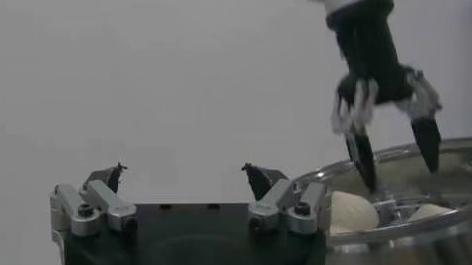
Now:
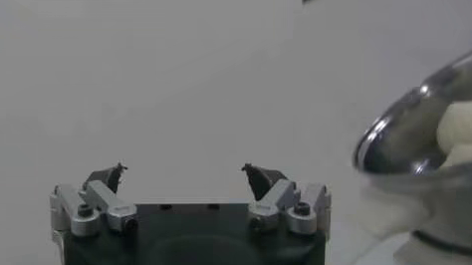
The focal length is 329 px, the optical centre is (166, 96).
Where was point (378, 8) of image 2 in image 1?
[318, 95]
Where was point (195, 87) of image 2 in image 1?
[149, 107]
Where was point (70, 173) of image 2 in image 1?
[8, 147]
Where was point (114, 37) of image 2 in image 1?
[92, 38]
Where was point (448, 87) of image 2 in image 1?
[339, 178]
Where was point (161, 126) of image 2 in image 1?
[107, 131]
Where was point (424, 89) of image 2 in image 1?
[322, 174]
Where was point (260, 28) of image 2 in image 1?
[220, 77]
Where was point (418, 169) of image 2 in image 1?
hidden
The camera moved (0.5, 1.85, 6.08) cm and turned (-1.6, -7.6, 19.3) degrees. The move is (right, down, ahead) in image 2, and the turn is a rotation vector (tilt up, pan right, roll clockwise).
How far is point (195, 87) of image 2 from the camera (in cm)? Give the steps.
Same point in image 1: (149, 107)
Lens distortion: small
Corrected for the turn = (149, 107) rotated by (1.6, 7.6, -19.3) degrees = (195, 96)
Shift in y = 96 − 87 = 9 px, too small to triangulate
Estimated depth ≈ 64.4 cm
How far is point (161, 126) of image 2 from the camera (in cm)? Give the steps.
Same point in image 1: (107, 131)
Lens distortion: small
Corrected for the turn = (107, 131) rotated by (1.6, 7.6, -19.3) degrees = (164, 132)
Shift in y = 132 − 126 = 6 px, too small to triangulate
Estimated depth ≈ 64.1 cm
